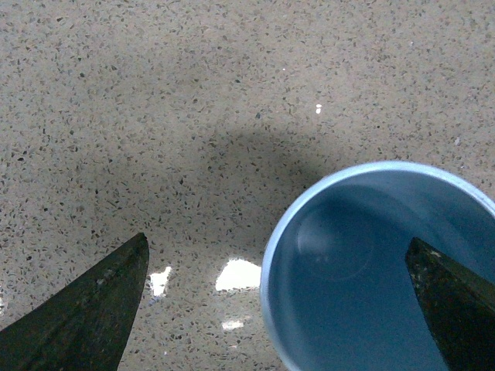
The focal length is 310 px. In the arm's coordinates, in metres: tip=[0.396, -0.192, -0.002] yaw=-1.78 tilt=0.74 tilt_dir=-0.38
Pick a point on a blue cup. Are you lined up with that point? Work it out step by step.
Blue cup: at (363, 237)
Where the gripper would land if it went straight down: (274, 255)
Gap right in the image ≈ 0.072 m
Gap up in the image ≈ 0.010 m
Image right, in the arm's axes = (cos(yaw), sin(yaw)) = (cos(-1.78), sin(-1.78)) = (-0.208, -0.978)
Image up, in the arm's axes = (-sin(yaw), cos(yaw)) = (0.978, -0.208)
Move = gap right * image right + gap up * image up = 0.072 * (-0.208, -0.978) + 0.010 * (0.978, -0.208) = (-0.005, -0.072) m
New position = tip + move = (0.396, -0.192) + (-0.005, -0.072) = (0.391, -0.264) m
Distance to move = sqrt((-0.005)^2 + (-0.072)^2) = 0.072 m
Lined up (within 0.02 m)? 0.072 >= 0.02, so no
